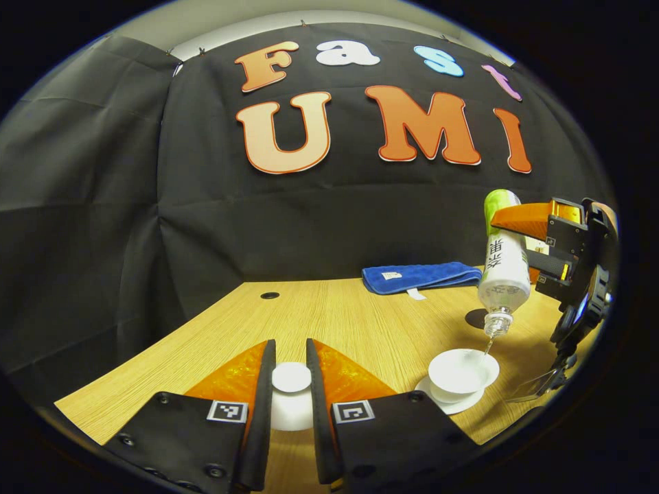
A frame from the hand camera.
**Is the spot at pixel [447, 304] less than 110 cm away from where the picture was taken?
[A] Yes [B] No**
A

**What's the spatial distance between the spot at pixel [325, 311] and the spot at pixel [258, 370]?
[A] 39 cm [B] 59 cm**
A

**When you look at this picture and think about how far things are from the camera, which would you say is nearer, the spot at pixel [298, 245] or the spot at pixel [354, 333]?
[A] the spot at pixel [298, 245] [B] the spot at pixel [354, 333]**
B

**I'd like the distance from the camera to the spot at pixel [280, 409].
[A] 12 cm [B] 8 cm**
B

